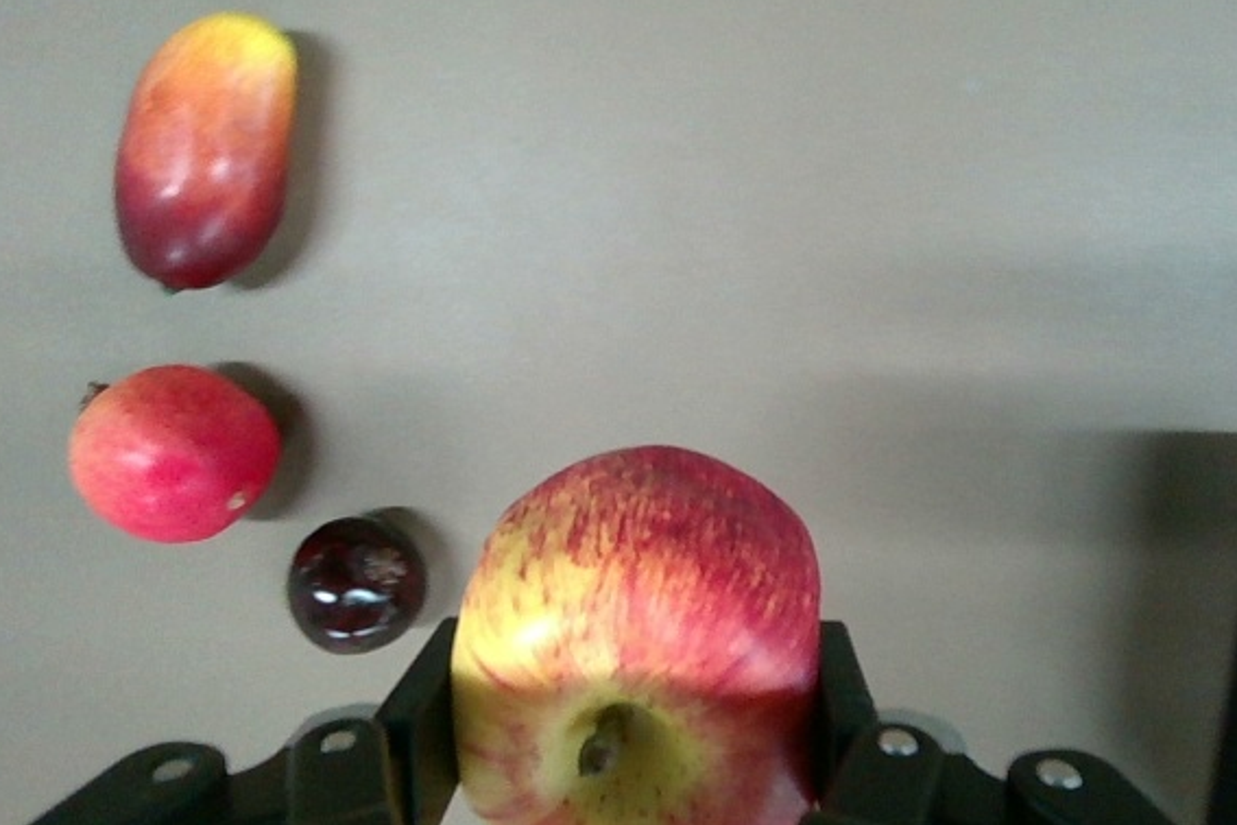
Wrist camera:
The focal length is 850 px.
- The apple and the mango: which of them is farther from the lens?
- The mango
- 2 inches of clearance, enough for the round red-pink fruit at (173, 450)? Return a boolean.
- False
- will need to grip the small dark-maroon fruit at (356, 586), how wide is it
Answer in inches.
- About 2.3 inches
